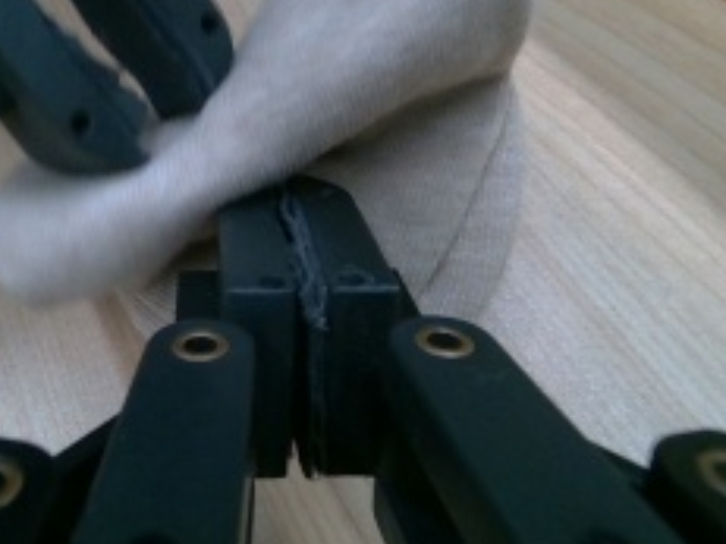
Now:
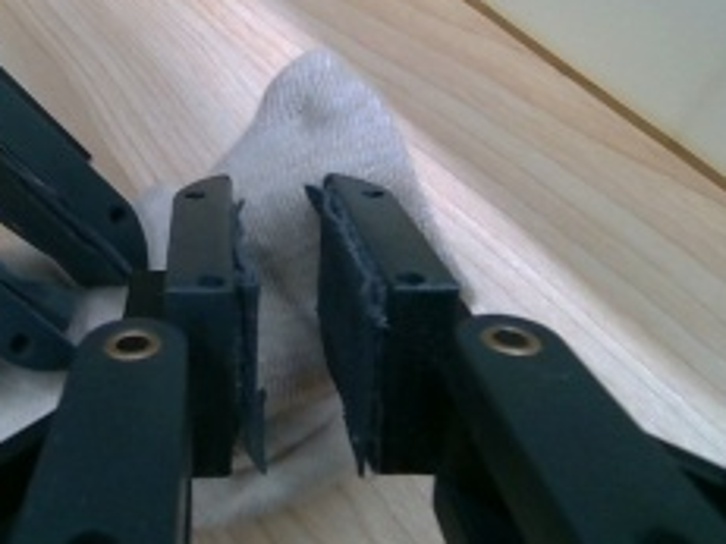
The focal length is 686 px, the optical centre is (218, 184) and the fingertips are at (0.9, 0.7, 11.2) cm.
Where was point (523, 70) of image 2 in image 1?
[698, 8]
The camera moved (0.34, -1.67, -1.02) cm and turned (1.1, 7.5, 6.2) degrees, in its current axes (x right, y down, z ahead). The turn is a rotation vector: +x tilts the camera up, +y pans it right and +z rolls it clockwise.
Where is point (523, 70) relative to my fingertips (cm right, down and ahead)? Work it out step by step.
Match in image 1: (698, 8)
Lens distortion: small
Corrected for the turn = (698, 8) rotated by (-1.1, -7.5, -6.2) degrees = (554, -8)
Parallax in y = -8 - 70 = -78 px
Pixels from centre = -8 - 184 = -192 px
Depth = (focal length × move down - pixels from centre × move ahead) / parallax = (686 × (-1.67) - (-192) × (-1.02)) / (-78) = (-1145.62 - 195.84) / (-78) = -1341.46 / (-78) = 17.2 cm
Right of the camera = (x - centre x) × depth / focal length = (523 - 218) × 17.2 / 686 = 7.6 cm
Down from the camera = (y - centre y) × depth / focal length = (70 - 184) × 17.2 / 686 = -2.9 cm
Offset = (right, down, depth) - fingertips = (7.6, -2.9, 17.2) - (0.9, 0.7, 11.2) = (6.7, -3.6, 6.0) cm
Between the fingers? no
